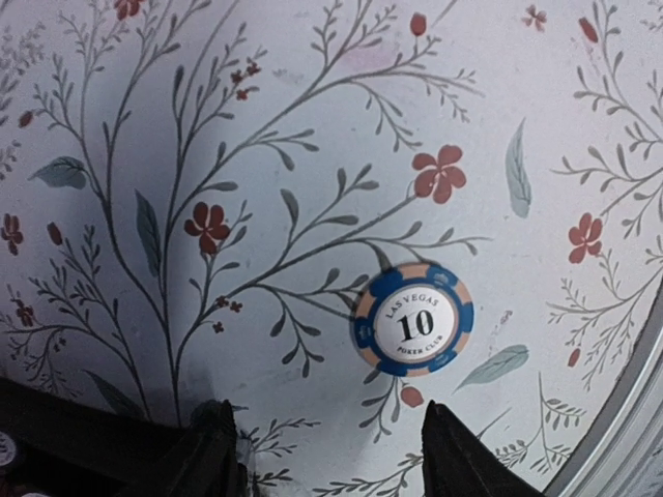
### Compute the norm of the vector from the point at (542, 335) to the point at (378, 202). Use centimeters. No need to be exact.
Roughly 8 cm.

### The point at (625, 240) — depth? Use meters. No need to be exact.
It's about 0.11 m away.

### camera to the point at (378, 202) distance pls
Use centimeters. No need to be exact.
It's 10 cm away.

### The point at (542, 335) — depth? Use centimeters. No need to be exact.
It's about 11 cm away.

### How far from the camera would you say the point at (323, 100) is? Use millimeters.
99 mm from the camera.

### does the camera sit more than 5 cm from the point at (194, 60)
Yep

